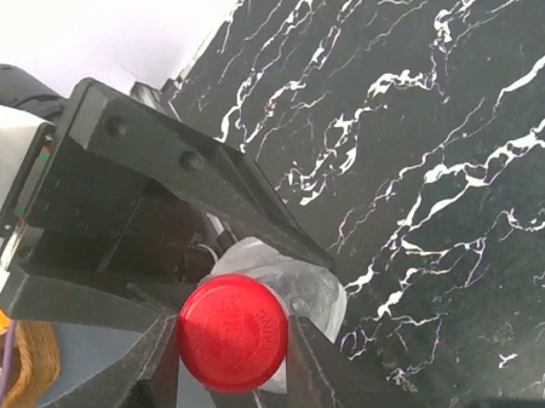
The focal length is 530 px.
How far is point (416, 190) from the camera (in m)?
0.46
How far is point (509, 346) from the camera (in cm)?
39.0
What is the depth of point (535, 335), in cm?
37.9
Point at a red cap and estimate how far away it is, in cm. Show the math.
Pixel: (231, 321)
Edges: (232, 274), (232, 391)
Size in the image = 391 - 274 = 117 px
Real size ≈ 3.1 cm
Depth = focal length * real size / size in the image = 530 * 3.1 / 117 = 14.0 cm
